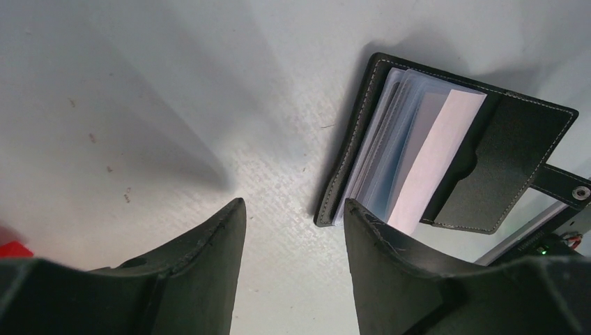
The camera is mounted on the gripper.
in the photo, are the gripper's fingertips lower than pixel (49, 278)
No
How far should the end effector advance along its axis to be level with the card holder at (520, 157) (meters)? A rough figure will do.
0.05m
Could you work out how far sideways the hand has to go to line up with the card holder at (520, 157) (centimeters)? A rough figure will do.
Right: 15cm
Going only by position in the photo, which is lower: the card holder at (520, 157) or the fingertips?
The fingertips
